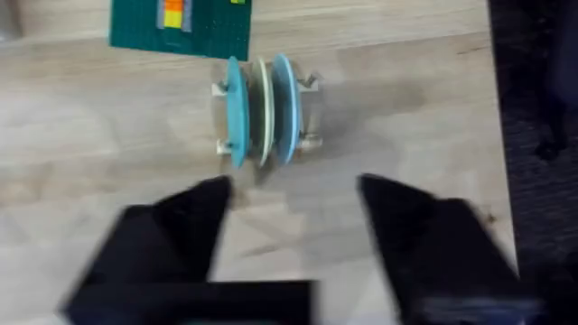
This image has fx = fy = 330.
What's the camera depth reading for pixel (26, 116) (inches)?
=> 14.9 inches
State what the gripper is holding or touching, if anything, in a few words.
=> Nothing, it's empty
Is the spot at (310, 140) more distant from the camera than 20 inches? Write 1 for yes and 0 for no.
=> 0
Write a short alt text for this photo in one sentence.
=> A dark gripper reaches over a table where three pastel discs stand upright in a small rack.
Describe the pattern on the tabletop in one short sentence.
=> The tabletop has a pale wood-grain pattern with light brown streaks.
